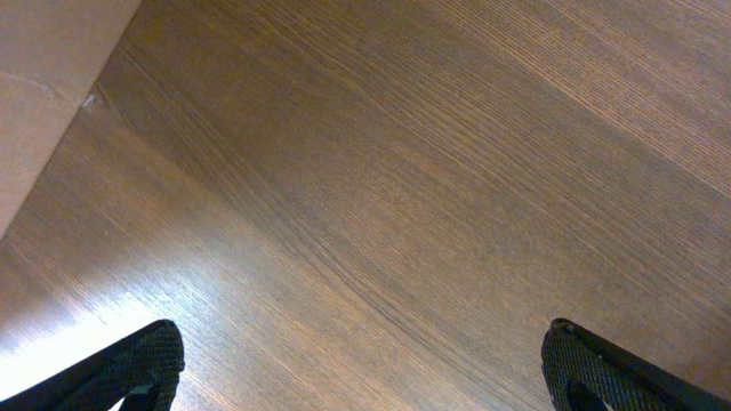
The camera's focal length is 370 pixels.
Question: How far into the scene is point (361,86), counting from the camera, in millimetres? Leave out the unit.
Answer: 369

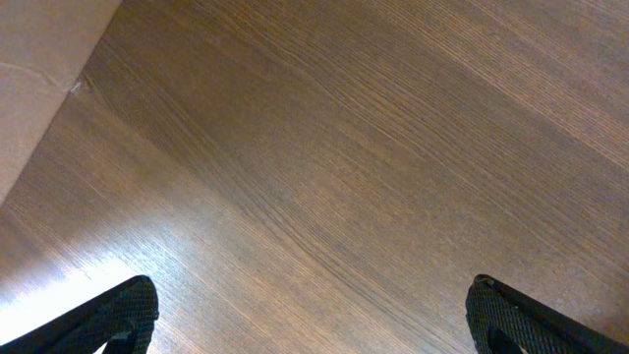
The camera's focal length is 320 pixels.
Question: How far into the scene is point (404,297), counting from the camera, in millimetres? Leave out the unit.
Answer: 353

